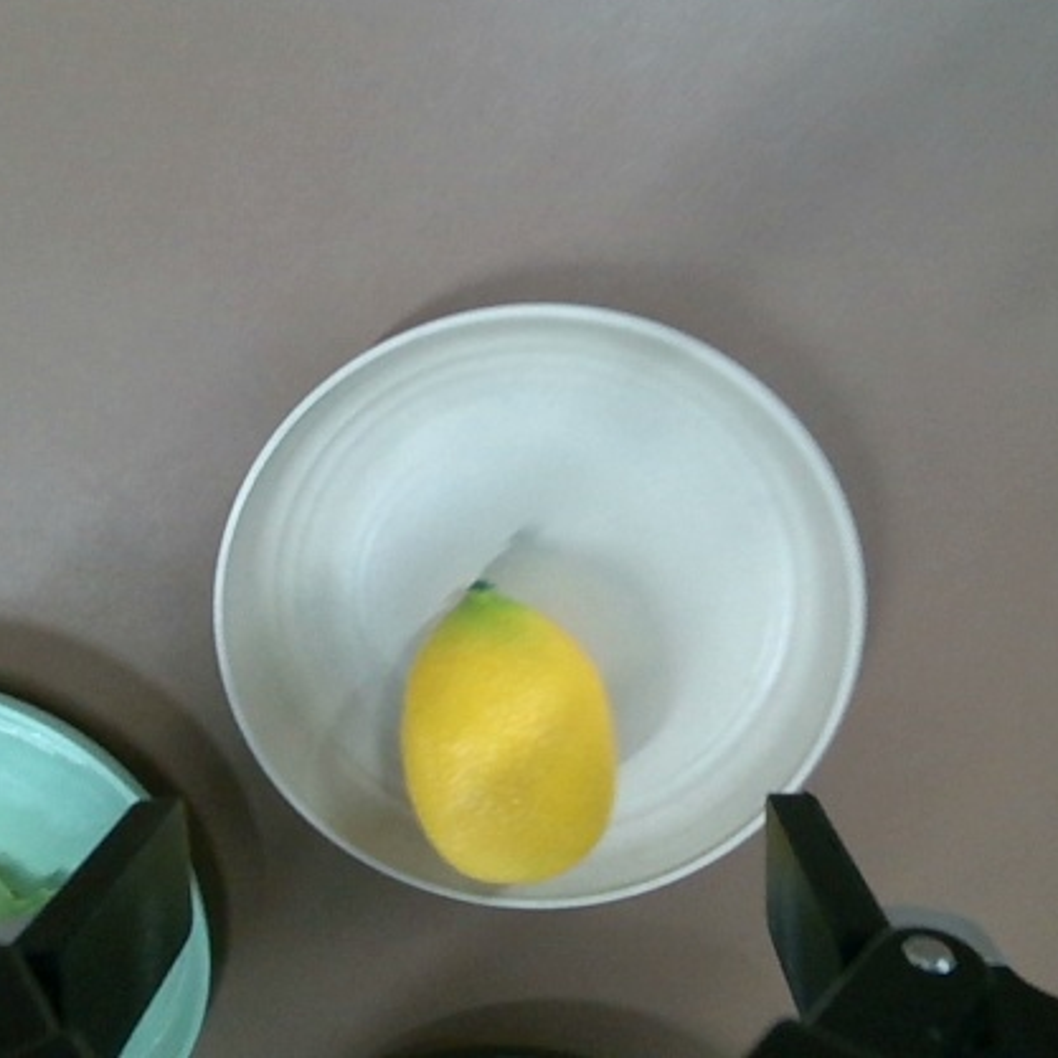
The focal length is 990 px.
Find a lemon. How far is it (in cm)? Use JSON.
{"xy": [508, 734], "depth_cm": 27.2}
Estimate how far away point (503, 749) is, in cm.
27.1
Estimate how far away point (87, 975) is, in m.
0.116
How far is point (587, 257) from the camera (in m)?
0.303
